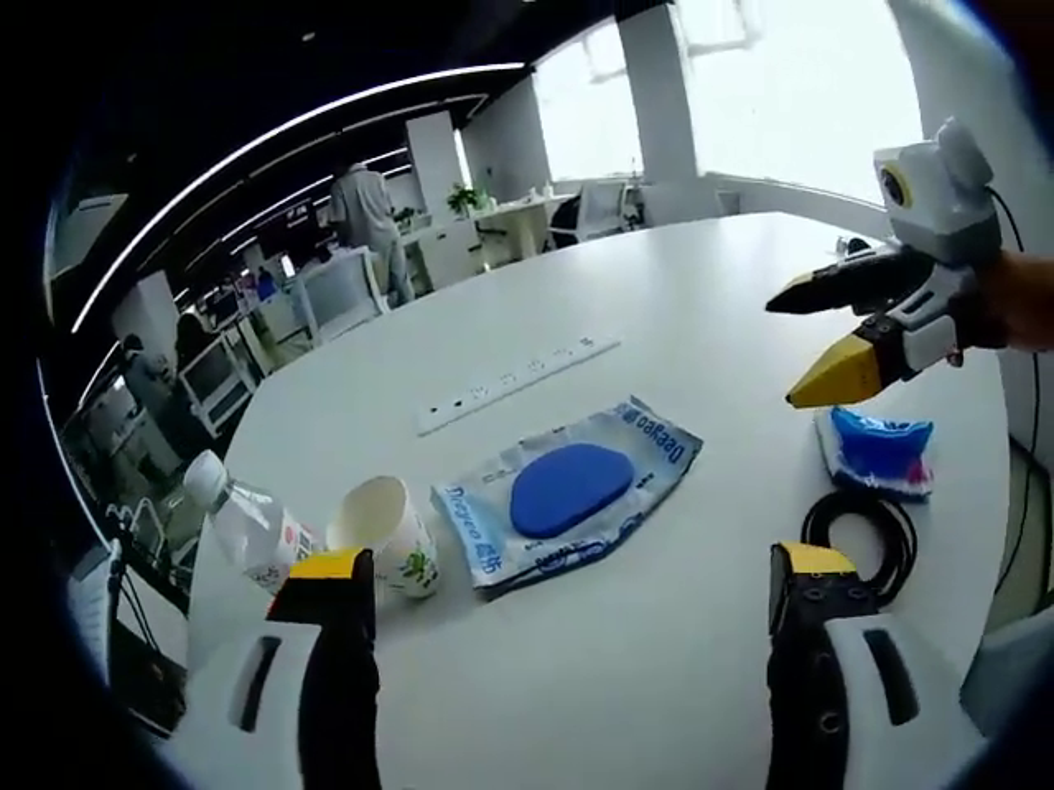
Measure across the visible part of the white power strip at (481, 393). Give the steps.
Physical size ≈ 26.7 cm
Edges: (419, 423), (598, 340)
Apparent size = √((598 − 419)² + (423 − 340)²) = 197 px
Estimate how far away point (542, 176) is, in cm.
392.8
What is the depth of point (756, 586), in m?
0.190
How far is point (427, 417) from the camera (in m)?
0.414
